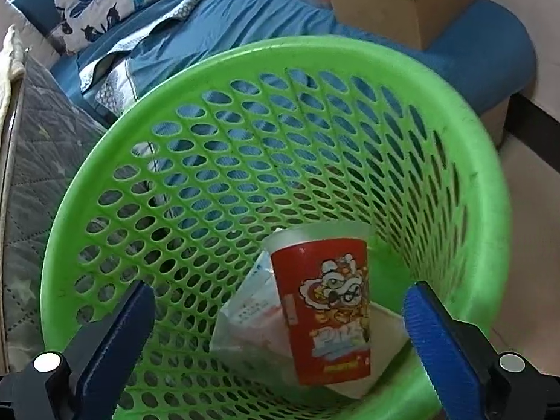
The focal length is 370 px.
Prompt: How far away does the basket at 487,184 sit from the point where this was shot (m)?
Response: 0.138m

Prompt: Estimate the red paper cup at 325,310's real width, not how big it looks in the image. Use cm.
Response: 6.4cm

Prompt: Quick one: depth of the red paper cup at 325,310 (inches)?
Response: 9.8in

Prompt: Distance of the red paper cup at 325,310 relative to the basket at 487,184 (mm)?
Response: 152mm

